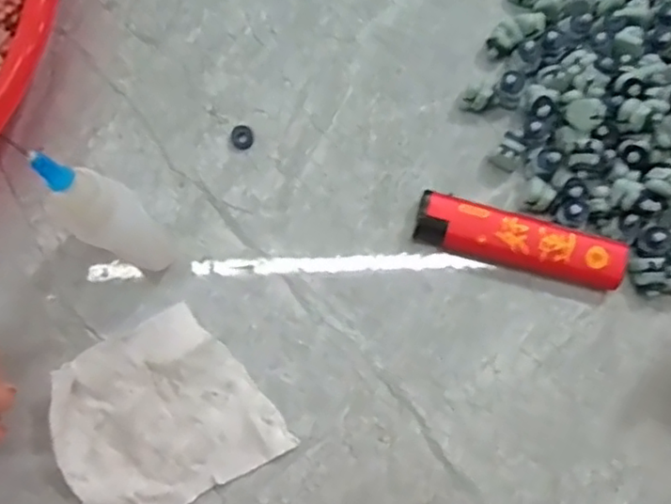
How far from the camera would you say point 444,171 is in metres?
0.243

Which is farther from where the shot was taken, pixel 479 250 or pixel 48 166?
pixel 479 250

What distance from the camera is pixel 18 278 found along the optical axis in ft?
0.749

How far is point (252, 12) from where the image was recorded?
253 millimetres

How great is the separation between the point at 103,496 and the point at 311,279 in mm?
103

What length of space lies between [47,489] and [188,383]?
0.060 meters

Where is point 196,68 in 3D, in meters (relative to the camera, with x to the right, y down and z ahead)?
(-0.055, -0.073, 0.246)

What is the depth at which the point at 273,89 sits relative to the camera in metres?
0.247

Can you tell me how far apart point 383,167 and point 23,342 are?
0.487 ft

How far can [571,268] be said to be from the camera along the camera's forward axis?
227 mm

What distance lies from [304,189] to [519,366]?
0.104 metres

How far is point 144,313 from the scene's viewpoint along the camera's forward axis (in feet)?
0.737

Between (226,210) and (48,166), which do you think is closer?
(48,166)

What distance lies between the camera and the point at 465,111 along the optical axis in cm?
24.8

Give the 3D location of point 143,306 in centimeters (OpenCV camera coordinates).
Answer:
(-7.0, 2.0, 22.6)

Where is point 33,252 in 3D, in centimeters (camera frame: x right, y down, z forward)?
(-11.2, 0.0, 22.9)

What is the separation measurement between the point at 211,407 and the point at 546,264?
0.433 feet

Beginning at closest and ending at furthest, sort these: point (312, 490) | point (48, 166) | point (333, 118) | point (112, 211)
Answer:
1. point (48, 166)
2. point (112, 211)
3. point (312, 490)
4. point (333, 118)

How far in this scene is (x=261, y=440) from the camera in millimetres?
217

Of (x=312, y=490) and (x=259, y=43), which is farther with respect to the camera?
(x=259, y=43)

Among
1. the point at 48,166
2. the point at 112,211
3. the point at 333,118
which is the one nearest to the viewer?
the point at 48,166

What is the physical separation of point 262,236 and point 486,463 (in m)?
0.116

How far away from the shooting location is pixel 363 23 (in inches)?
10.00
